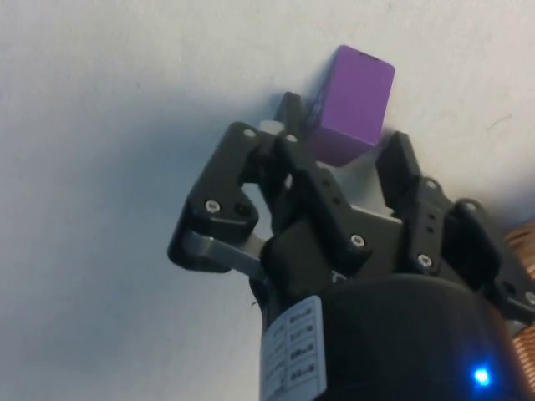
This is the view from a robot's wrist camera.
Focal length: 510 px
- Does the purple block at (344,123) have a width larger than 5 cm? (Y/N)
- N.
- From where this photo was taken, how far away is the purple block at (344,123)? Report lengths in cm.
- 23.2 cm.
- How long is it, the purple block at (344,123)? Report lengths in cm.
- 5.7 cm.
